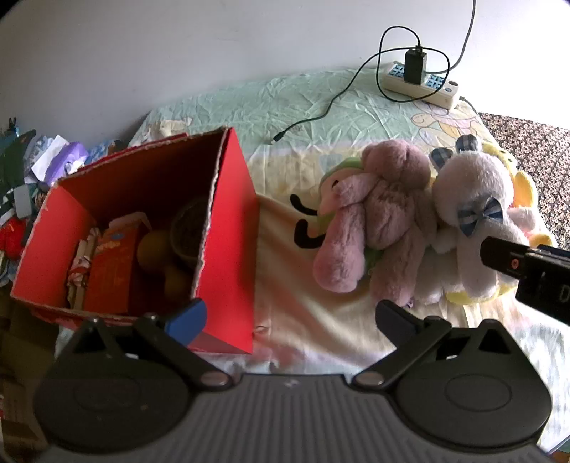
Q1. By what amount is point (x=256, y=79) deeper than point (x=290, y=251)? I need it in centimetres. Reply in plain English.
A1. 25.2 cm.

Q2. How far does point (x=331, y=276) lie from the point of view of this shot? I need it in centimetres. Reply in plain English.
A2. I'd say 19.2 cm.

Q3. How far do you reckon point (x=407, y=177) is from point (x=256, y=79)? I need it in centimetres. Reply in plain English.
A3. Estimated: 50.9 cm.

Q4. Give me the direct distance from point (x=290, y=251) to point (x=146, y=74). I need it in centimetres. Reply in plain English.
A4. 58.9 cm or so.

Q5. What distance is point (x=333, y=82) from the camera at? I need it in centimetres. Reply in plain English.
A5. Maybe 49.5 cm.

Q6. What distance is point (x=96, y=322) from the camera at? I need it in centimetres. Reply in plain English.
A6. It's about 7.6 cm away.

